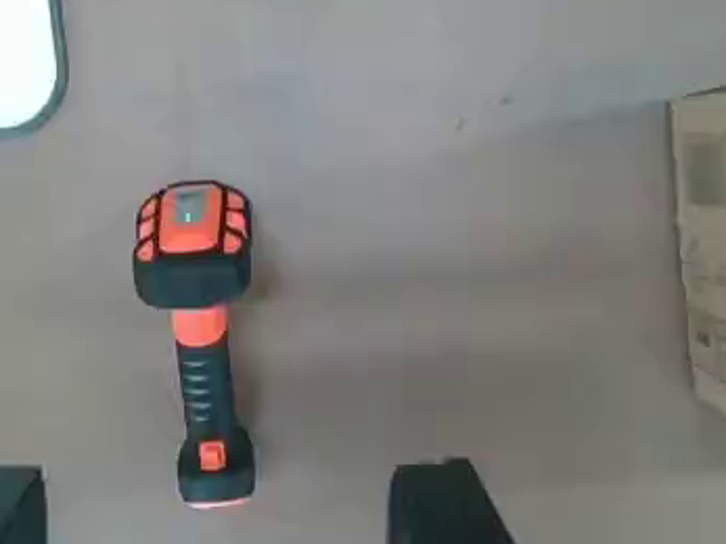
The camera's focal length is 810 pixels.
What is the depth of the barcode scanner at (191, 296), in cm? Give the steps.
Real span ≈ 19.9 cm
Endpoints: (190, 183), (195, 505)
Span in pixels = sqrt((195 - 190)^2 + (505 - 183)^2) = 322 px
Distance from the camera = focal length * real span / span in pixels = 810 * 19.9 / 322 = 50.1 cm
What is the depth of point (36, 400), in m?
0.567
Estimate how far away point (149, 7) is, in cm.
53.7
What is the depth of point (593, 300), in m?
0.543
